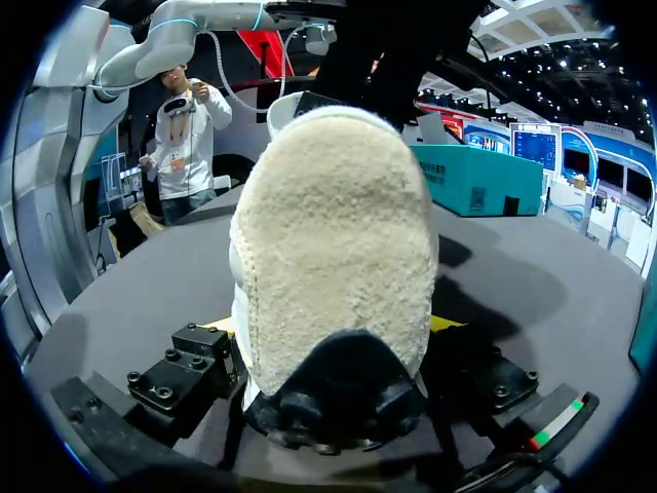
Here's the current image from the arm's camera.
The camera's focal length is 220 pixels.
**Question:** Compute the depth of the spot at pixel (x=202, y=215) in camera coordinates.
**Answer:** About 445 millimeters.

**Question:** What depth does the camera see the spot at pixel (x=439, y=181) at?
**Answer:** Its depth is about 450 millimeters.

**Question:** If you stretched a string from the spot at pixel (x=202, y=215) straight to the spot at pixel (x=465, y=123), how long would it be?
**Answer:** approx 7006 millimeters

